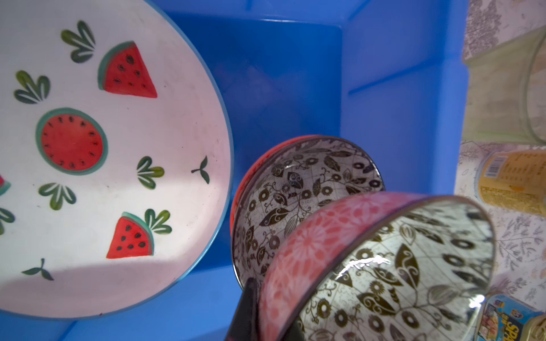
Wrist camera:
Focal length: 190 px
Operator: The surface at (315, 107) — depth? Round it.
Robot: Somewhere near 19 cm.
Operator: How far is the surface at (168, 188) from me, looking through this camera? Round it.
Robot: It's 14 cm away.
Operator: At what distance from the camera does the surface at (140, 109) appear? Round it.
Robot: Maybe 13 cm.
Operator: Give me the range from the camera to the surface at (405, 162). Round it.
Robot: Its depth is about 13 cm.
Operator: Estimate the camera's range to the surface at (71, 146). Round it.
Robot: Close to 13 cm.
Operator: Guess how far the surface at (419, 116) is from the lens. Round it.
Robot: It's 12 cm away.
